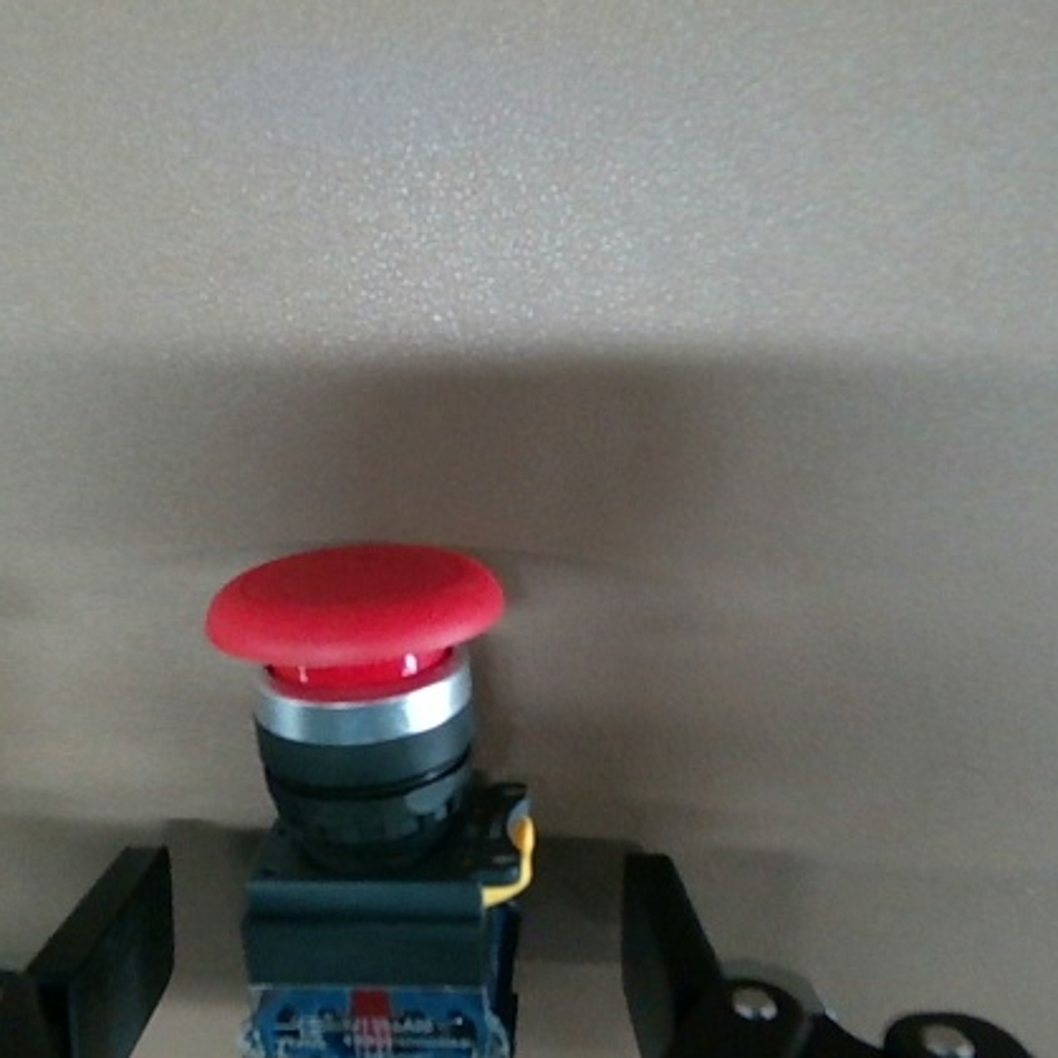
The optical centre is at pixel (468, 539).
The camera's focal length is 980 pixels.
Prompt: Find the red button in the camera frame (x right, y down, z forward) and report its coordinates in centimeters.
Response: (-1.4, 0.9, 12.4)

